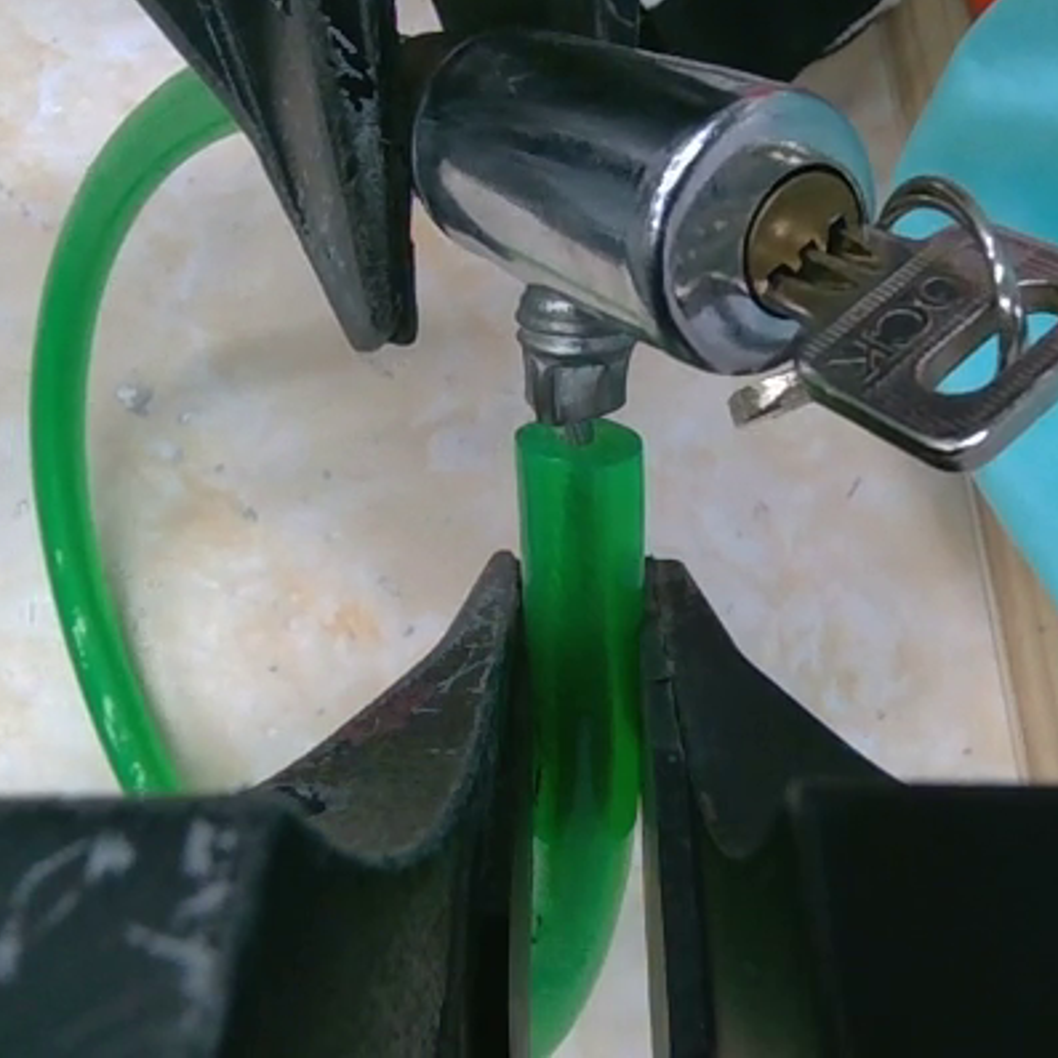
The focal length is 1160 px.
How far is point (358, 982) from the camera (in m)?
0.050
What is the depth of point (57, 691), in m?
0.287
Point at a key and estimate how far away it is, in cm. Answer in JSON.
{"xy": [904, 299], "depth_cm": 7.5}
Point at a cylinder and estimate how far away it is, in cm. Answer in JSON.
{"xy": [606, 153], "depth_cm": 8.4}
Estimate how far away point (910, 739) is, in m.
0.334
